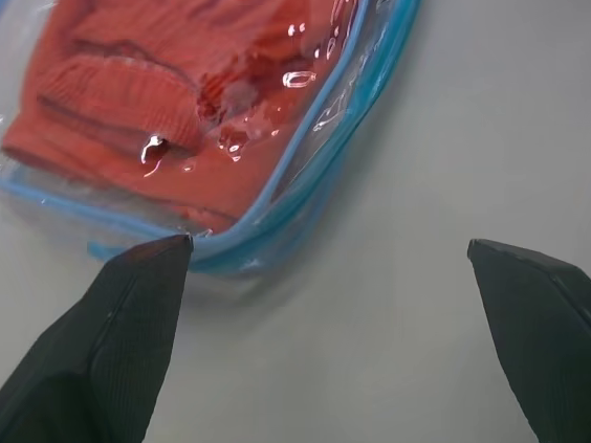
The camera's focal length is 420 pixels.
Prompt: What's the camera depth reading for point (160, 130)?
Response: I'd say 169 millimetres.

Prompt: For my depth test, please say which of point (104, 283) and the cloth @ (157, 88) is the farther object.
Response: The cloth @ (157, 88) is farther.

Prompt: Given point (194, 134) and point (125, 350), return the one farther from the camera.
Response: Point (194, 134) is the more distant one.

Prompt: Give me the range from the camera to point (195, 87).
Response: Depth: 169 millimetres.

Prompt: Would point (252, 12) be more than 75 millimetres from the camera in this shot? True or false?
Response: true

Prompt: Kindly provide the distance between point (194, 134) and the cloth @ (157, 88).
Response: I get 31 millimetres.

